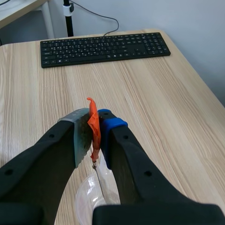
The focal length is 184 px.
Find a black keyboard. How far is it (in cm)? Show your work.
Location: (105, 46)
Edges: (40, 54), (165, 42)
Size in pixels = sqrt((165 - 40)**2 + (54 - 42)**2) = 126 px
True size ~ 42.4 cm
Distance from the camera = focal length * true size / size in pixels = 184 * 42.4 / 126 = 61.9 cm
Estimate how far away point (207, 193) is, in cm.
36.5
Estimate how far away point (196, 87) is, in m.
0.542
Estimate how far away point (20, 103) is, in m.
0.469
